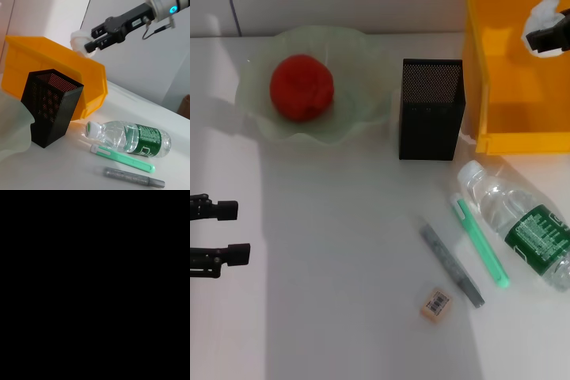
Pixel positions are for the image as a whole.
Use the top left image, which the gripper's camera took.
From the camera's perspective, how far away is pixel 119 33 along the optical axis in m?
0.50

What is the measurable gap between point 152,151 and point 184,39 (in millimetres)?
508

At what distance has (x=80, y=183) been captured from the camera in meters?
0.36

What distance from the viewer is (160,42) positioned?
85.9cm

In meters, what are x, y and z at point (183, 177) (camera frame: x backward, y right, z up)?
(-0.485, 0.177, -0.164)

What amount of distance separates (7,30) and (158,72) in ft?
1.79

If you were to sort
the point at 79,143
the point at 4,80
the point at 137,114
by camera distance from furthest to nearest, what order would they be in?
the point at 137,114
the point at 4,80
the point at 79,143

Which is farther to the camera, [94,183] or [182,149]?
[182,149]

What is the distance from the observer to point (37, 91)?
1.258ft

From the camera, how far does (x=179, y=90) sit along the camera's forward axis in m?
2.82

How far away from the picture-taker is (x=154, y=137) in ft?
1.55

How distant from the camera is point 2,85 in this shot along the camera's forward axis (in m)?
0.54

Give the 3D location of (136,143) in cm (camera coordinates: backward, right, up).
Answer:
(-45.9, 7.9, -9.3)

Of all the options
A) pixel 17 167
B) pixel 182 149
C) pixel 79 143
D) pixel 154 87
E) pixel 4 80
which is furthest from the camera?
pixel 154 87

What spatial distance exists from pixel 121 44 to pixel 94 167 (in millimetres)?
596

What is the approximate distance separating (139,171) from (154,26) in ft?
1.89

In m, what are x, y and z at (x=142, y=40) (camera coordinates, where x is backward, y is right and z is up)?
(-0.878, 0.173, 0.196)

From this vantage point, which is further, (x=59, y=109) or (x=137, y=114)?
(x=137, y=114)

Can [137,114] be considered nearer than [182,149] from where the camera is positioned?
No

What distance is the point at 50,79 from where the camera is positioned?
0.45m

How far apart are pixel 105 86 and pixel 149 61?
37.0 cm

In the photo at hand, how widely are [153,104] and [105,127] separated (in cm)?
44.5

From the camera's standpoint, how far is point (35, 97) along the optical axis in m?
0.39
